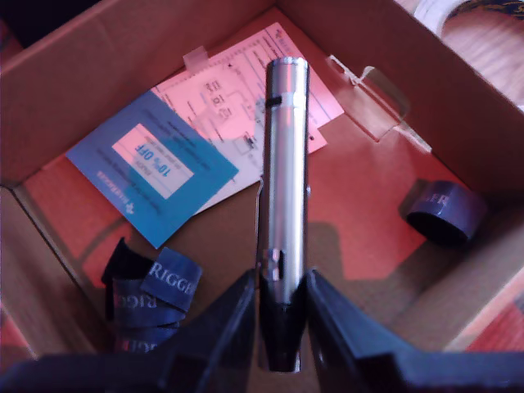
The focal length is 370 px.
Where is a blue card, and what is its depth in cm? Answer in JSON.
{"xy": [146, 160], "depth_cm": 21.3}
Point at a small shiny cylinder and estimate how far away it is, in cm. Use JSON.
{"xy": [282, 208], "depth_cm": 12.6}
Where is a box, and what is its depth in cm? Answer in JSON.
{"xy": [437, 295], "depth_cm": 17.6}
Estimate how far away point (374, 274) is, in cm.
19.9
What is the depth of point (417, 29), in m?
0.170
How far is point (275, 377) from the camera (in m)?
0.183
